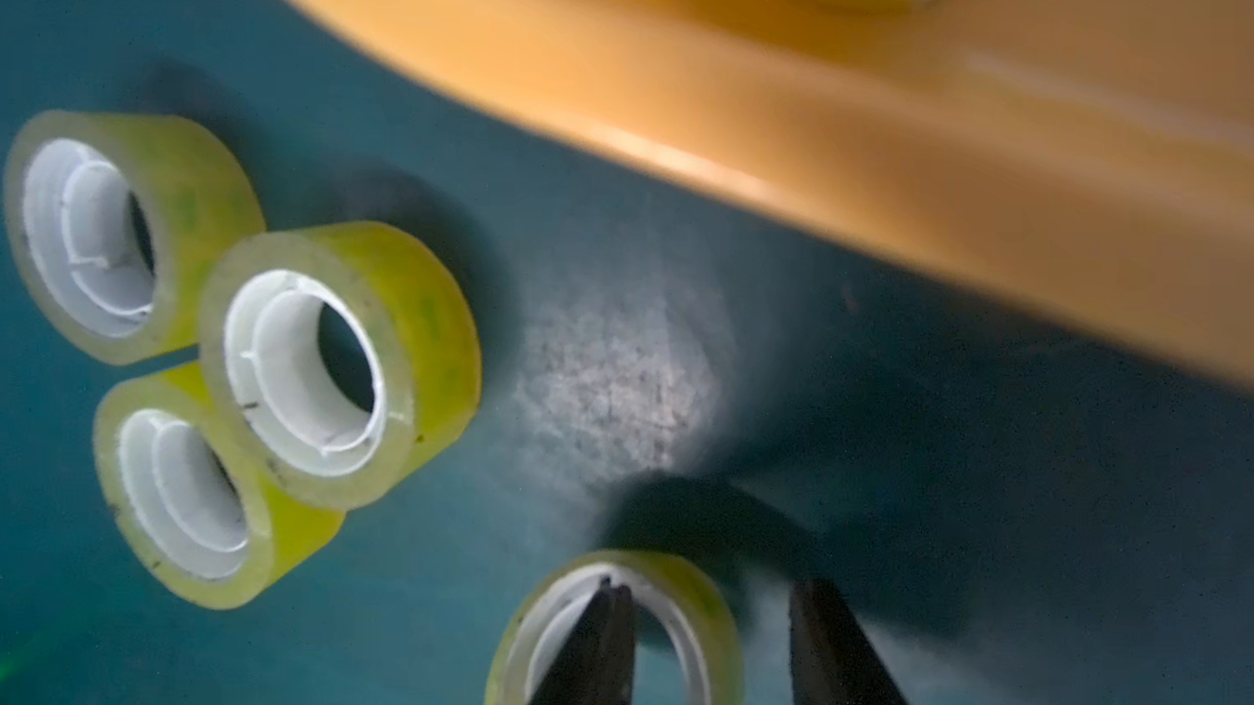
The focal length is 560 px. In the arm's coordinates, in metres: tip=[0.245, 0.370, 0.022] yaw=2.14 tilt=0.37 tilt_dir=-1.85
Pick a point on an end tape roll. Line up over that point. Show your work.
End tape roll: at (215, 531)
Going straight down, the gripper lands at: (701, 637)
Offset right in the picture ≈ -0.108 m
Offset up in the picture ≈ 0.002 m
Picture right, in the arm's axes = (cos(yaw), sin(yaw)) = (cos(2.14), sin(2.14)) = (-0.539, 0.842)
Picture up, in the arm's axes = (-sin(yaw), cos(yaw)) = (-0.842, -0.539)
Move = offset right × picture right + offset up × picture up = -0.108 × (-0.539, 0.842) + 0.002 × (-0.842, -0.539) = (0.057, -0.092) m
Target = tip + move = (0.245, 0.370) + (0.057, -0.092) = (0.302, 0.278) m
Distance to move = √(0.057² + (-0.092)²) = 0.108 m
Lined up before moving (within 0.02 m)? 0.108 ≥ 0.02, so no
